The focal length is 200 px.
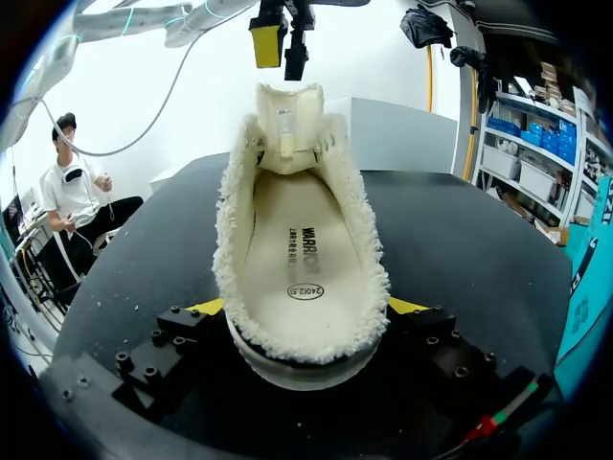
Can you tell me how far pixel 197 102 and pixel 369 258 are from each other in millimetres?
1541

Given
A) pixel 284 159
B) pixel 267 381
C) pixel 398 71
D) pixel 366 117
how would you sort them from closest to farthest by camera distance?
pixel 267 381, pixel 284 159, pixel 366 117, pixel 398 71

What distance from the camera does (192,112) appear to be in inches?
42.68

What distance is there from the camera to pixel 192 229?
0.190 meters

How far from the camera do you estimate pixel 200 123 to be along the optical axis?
114.5cm

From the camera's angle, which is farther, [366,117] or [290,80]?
[366,117]

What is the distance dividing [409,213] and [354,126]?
200mm

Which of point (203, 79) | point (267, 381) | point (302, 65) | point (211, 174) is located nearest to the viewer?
point (267, 381)

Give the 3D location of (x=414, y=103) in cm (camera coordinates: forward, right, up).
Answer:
(130.5, 91.3, 107.4)

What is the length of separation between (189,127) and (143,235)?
4.507 ft

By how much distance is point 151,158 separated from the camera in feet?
3.830

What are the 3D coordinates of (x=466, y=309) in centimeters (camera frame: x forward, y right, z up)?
(9.9, 11.0, -5.6)

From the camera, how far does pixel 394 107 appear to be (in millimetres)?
309

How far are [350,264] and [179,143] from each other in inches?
62.56

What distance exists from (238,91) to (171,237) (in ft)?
4.432

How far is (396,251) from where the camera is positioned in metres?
0.158

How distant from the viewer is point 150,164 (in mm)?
1189

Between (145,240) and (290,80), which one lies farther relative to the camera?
(290,80)

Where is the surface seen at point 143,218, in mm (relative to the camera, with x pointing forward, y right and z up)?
(218, -236, 13)

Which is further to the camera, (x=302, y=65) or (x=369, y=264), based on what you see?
(x=302, y=65)

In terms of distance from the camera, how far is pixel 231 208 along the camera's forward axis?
0.090 m

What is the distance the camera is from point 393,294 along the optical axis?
0.119m

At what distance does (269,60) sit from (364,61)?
5.109 ft
